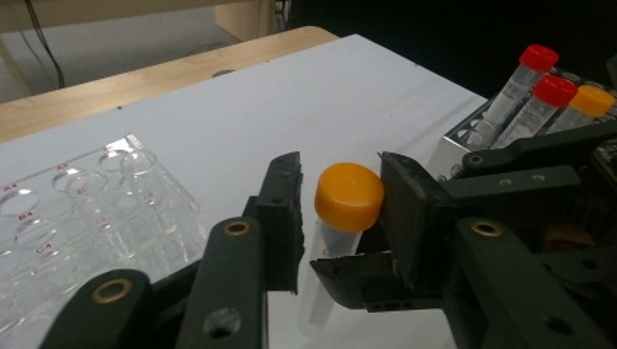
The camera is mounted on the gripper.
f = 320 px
Hey, could you tell me where the orange-capped tube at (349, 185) sits relative to the gripper camera? Give me x, y, z in millimetres, with the axes defined as x right, y down, z forward.
(12, 3, 95)

